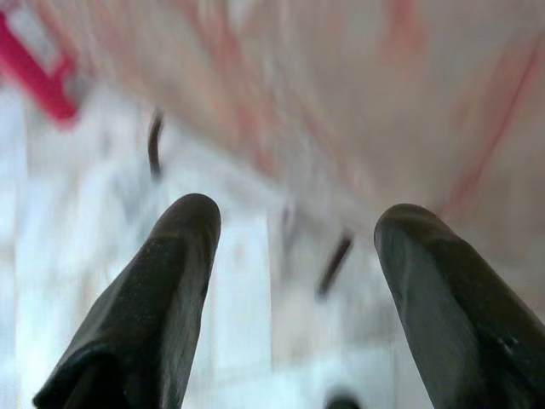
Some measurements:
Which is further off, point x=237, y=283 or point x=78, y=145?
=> point x=78, y=145
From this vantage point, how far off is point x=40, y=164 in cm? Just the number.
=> 88.3
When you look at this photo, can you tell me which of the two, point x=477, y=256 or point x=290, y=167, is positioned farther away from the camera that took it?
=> point x=290, y=167
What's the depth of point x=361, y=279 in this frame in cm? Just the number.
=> 71.3
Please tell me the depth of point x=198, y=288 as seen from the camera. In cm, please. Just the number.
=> 7.6
